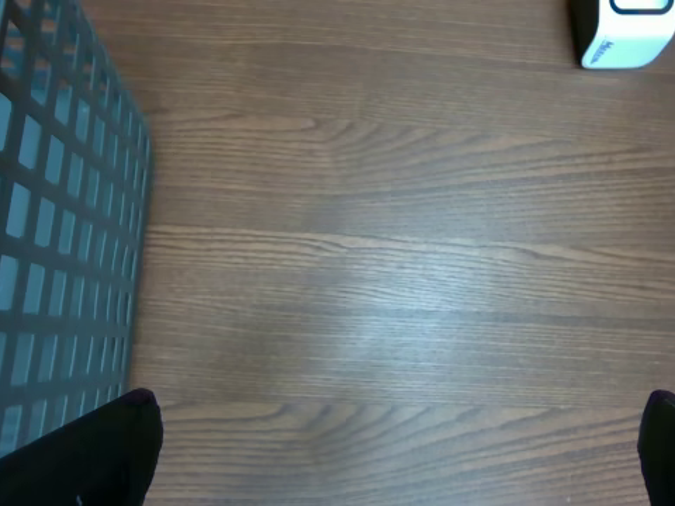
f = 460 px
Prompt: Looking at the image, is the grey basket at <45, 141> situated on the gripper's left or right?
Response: Should be left.

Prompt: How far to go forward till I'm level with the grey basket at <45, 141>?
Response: 0.176 metres forward.

